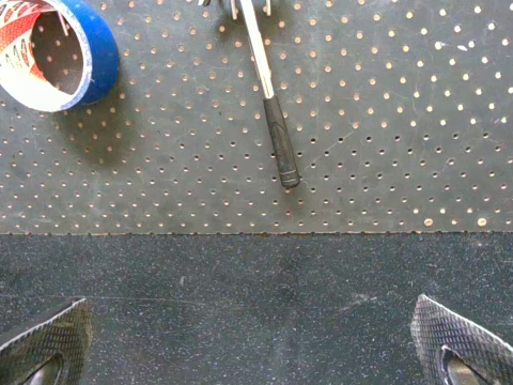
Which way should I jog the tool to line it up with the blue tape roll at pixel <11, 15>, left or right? left
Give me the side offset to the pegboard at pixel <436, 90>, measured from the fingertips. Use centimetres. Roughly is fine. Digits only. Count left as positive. -14
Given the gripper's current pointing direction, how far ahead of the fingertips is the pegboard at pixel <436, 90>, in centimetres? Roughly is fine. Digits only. 23
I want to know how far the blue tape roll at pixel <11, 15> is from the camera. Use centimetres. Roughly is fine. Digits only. 29
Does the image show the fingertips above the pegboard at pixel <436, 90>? no
